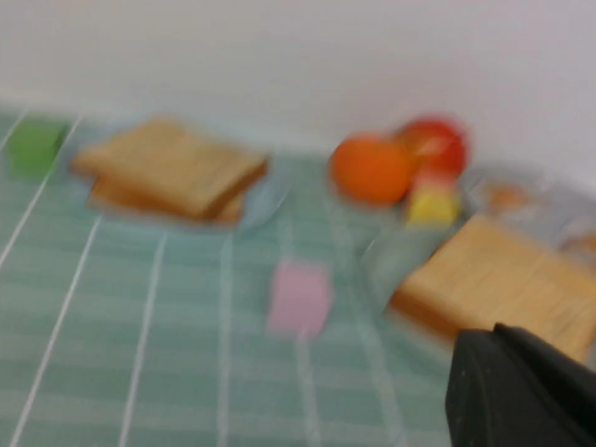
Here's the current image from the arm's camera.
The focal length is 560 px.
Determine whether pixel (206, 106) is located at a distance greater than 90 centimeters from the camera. No.
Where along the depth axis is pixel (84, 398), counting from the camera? Pixel (84, 398) appears at a camera distance of 25.5 centimeters.
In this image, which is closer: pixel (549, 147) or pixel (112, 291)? In this photo, of pixel (549, 147) and pixel (112, 291), the one closer to the camera is pixel (112, 291).
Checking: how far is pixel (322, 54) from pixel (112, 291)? Between pixel (322, 54) and pixel (112, 291), the distance is 32.7 centimeters.
